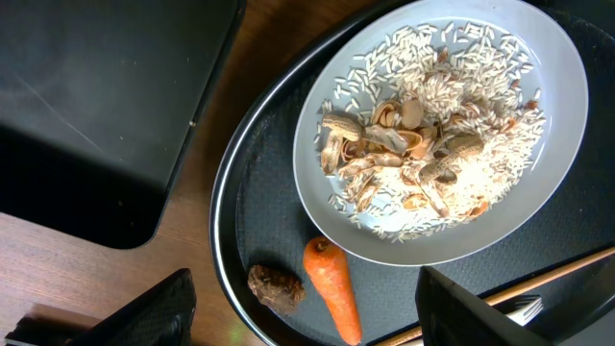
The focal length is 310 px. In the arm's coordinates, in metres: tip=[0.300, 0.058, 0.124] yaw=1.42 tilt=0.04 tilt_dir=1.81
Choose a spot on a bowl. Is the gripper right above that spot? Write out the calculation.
Bowl: at (513, 17)
Spot straight below the gripper: (300, 154)
Gap right in the picture ~ 0.118 m
Gap up in the picture ~ 0.078 m
Picture right, in the arm's axes = (cos(yaw), sin(yaw)) = (cos(1.42), sin(1.42)) = (0.150, 0.989)
Picture up, in the arm's axes = (-sin(yaw), cos(yaw)) = (-0.989, 0.150)
Move = gap right * picture right + gap up * picture up = 0.118 * (0.150, 0.989) + 0.078 * (-0.989, 0.150) = (-0.059, 0.128) m
New position = tip + move = (0.300, 0.058) + (-0.059, 0.128) = (0.241, 0.186) m
Distance to move = sqrt((-0.059)**2 + 0.128**2) = 0.141 m
Lined up (within 0.02 m)? 0.141 >= 0.02, so no
